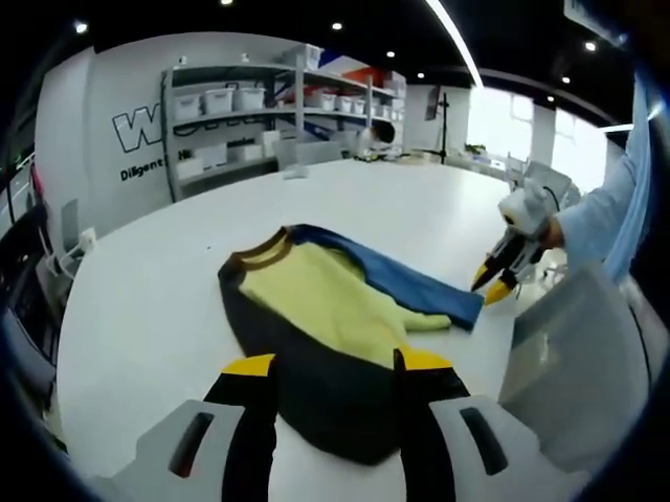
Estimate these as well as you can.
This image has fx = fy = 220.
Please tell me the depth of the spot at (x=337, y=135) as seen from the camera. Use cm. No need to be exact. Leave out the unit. 331
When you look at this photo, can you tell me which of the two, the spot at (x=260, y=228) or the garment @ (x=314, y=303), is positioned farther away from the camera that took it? spot at (x=260, y=228)
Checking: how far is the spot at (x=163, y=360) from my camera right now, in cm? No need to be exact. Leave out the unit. 20
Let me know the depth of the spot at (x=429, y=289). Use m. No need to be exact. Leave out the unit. 0.34
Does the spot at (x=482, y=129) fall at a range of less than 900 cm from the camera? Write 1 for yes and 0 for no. 1
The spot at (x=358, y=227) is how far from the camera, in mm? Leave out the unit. 538
